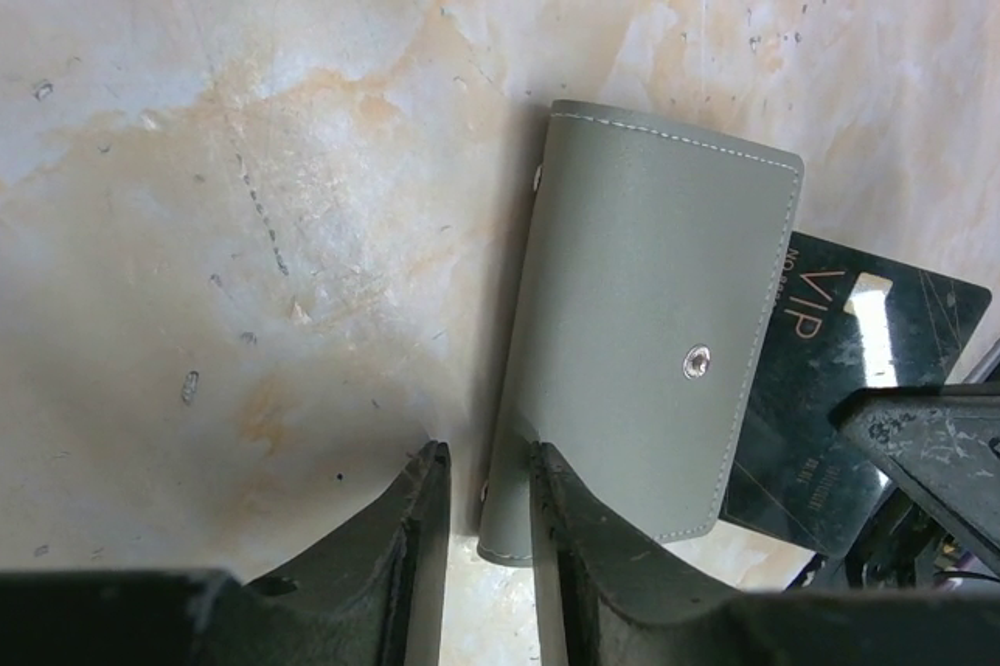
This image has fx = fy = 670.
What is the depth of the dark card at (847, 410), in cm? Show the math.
Real size ≈ 8.6 cm
Endpoints: (807, 547), (892, 261)
Apparent size = √((892 − 807)² + (547 − 261)²) = 298 px
Distance from the camera = focal length × real size / apparent size = 670 × 8.6 / 298 = 19.3 cm
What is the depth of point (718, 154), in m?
0.148
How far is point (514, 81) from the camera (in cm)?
13.9
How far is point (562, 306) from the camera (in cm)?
14.4
